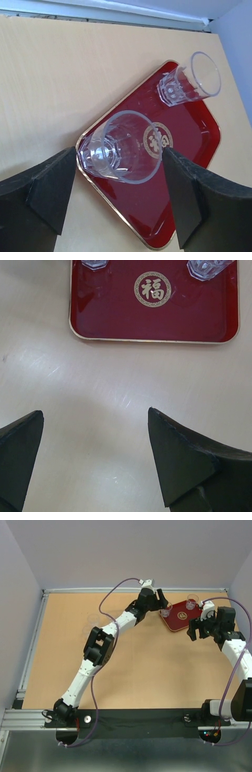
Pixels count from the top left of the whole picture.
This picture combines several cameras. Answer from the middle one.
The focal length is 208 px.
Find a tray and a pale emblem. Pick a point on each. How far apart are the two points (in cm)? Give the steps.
Tray: at (185, 318), depth: about 30.1 cm
Pale emblem: at (152, 289), depth: about 30.3 cm
Offset across the image: about 6.5 cm
Depth offset = 30.3 - 30.1 = 0.2 cm
Total distance = sqrt(offset across the image^2 + depth offset^2) = sqrt(6.5^2 + 0.2^2) = 6.5 cm
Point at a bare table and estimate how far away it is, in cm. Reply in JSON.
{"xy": [12, 338], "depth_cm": 29.7}
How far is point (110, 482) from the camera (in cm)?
28.5
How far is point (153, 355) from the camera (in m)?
0.299
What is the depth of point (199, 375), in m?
0.298
